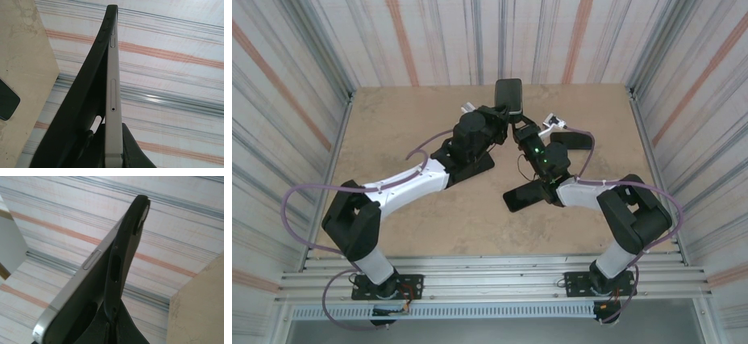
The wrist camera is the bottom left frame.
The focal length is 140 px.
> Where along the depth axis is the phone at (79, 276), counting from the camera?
7.9 cm
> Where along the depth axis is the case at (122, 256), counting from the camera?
8.9 cm
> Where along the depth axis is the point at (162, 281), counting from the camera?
68.3 cm
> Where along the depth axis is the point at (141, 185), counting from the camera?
39.3 cm
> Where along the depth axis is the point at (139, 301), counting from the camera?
80.2 cm
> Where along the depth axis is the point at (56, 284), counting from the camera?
82.3 cm
